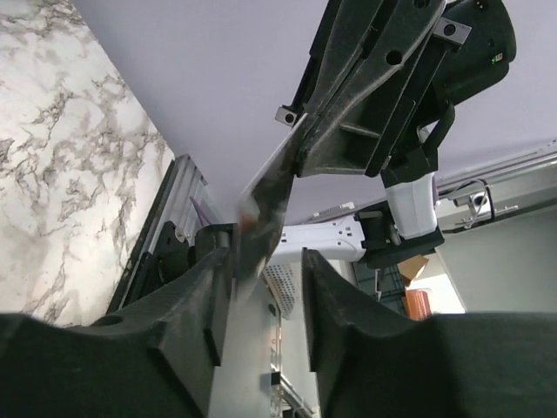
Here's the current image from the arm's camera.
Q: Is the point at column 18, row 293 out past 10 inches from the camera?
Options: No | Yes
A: Yes
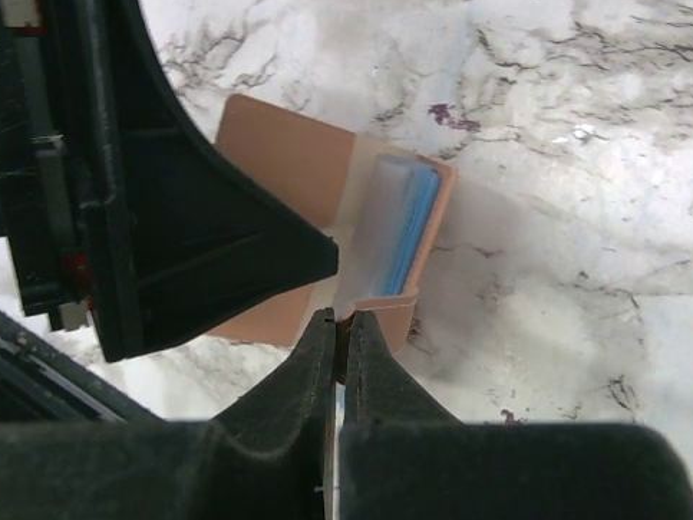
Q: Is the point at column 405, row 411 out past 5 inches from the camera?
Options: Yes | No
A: No
